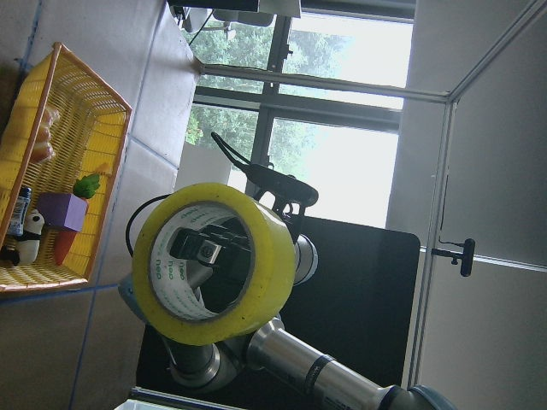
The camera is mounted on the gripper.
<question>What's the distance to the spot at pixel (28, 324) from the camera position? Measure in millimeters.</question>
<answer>Roughly 757 millimeters.</answer>
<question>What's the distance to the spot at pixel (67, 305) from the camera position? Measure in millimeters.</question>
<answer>Roughly 876 millimeters.</answer>
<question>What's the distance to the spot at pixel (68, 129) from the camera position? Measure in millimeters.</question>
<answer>Roughly 778 millimeters.</answer>
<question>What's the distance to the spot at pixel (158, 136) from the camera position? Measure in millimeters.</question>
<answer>Roughly 1234 millimeters.</answer>
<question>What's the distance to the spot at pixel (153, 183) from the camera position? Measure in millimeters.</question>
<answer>Roughly 1252 millimeters.</answer>
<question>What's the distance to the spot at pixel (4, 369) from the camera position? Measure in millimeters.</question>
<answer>Roughly 710 millimeters.</answer>
